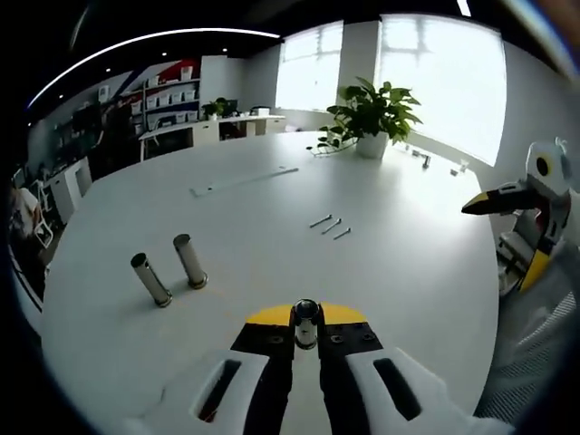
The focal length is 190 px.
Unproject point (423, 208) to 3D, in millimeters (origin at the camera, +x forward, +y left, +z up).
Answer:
(403, -297, 30)

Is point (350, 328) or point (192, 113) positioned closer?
point (350, 328)

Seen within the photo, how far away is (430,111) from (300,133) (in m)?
1.796

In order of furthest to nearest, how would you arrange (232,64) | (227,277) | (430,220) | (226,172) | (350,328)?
(232,64), (226,172), (430,220), (227,277), (350,328)

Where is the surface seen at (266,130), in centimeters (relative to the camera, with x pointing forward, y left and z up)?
(287.6, 58.4, 149.9)

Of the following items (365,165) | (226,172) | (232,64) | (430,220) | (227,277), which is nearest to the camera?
(227,277)

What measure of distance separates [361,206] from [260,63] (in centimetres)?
504.5

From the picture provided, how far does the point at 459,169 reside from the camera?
1.051 m

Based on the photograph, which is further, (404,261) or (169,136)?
(169,136)

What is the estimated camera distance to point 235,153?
2.163ft

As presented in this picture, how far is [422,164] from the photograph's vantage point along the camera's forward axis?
33.90 inches

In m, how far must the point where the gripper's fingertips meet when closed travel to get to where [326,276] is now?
0.111

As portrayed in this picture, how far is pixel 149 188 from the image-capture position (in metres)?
0.390

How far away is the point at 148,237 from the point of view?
241 millimetres

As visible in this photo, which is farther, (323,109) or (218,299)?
(323,109)

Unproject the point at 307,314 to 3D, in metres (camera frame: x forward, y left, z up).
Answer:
(0.095, -0.003, -0.051)

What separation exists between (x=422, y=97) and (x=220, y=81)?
4.602m

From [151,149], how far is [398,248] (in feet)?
14.264

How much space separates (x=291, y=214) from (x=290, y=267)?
4.87 inches

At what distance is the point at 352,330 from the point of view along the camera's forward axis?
0.077m

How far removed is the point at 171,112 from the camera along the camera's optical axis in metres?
3.262

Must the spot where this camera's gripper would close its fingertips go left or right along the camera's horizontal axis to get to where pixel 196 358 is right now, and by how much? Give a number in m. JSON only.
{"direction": "left", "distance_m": 0.100}

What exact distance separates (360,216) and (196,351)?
0.328 metres

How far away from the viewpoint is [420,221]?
13.82 inches

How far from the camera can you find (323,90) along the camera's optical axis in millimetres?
2720

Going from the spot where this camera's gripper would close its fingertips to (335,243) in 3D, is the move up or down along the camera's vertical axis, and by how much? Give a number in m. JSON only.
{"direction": "up", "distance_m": 0.026}

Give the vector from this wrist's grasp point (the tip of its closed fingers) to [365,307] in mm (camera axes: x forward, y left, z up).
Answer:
(72, -66, -36)
